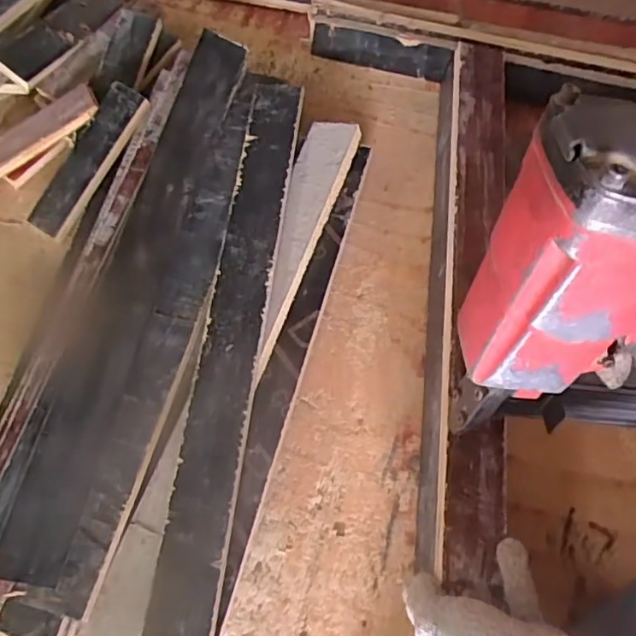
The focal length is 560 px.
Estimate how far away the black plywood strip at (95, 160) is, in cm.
54.5
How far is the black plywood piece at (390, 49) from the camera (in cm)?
60.4
